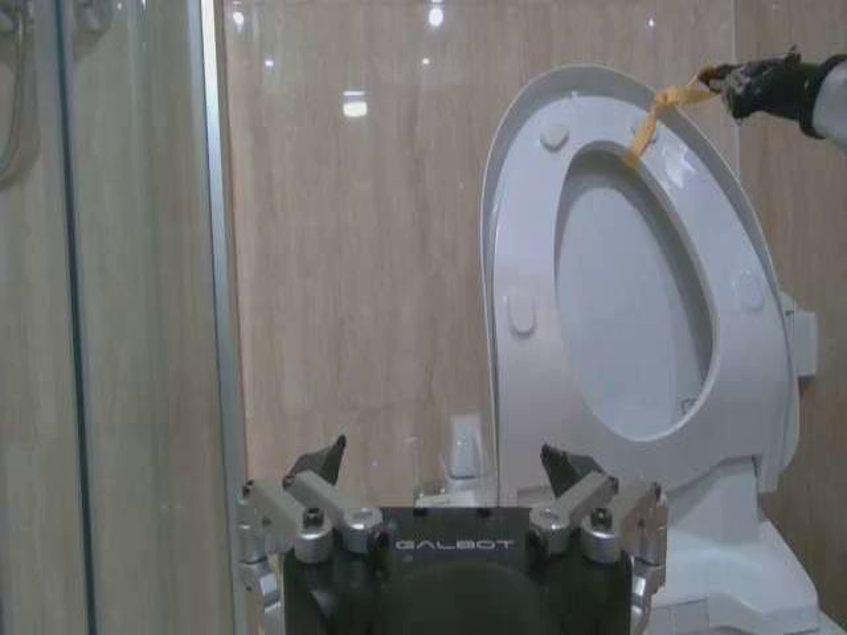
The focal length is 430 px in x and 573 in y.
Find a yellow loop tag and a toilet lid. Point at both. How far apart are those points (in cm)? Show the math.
Yellow loop tag: pixel (663, 102), depth ≈ 59.7 cm
Toilet lid: pixel (639, 349), depth ≈ 59.9 cm
Gap in the image plane ≈ 26.2 cm
Depth gap = 59.9 - 59.7 = 0.2 cm
Total distance = √(gap in the image plane² + depth gap²) = √(26.2² + 0.2²) = 26.2 cm
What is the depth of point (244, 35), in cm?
81.7
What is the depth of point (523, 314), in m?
0.525
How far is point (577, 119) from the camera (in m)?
0.608
